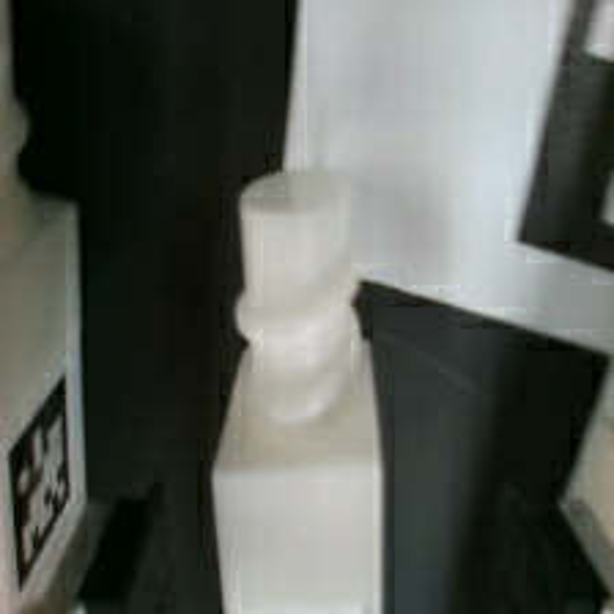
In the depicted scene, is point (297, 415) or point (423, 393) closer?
point (297, 415)

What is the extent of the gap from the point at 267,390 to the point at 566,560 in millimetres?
53

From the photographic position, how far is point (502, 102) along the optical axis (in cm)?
9.1

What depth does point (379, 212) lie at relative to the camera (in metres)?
0.097

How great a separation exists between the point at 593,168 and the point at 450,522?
5.8cm

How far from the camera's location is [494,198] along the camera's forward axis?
9.5cm

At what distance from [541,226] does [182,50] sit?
81 mm

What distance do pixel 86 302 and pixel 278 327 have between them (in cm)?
5.5

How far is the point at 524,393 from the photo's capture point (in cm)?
10.6

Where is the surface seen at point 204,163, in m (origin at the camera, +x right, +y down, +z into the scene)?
(-0.024, -0.018, 0.097)

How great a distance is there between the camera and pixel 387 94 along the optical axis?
92 millimetres

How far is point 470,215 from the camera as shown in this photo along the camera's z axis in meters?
0.096

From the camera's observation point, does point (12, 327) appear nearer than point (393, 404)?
Yes

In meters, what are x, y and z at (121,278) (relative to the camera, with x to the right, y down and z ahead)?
(-0.045, -0.003, 0.104)

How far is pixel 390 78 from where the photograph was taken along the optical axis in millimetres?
91

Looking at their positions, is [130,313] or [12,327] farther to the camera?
[130,313]

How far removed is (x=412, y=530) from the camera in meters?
0.116

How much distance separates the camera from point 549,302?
100 mm

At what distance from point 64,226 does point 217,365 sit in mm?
39

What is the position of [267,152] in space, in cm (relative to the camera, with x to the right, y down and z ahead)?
(-1.0, -1.9, 9.6)
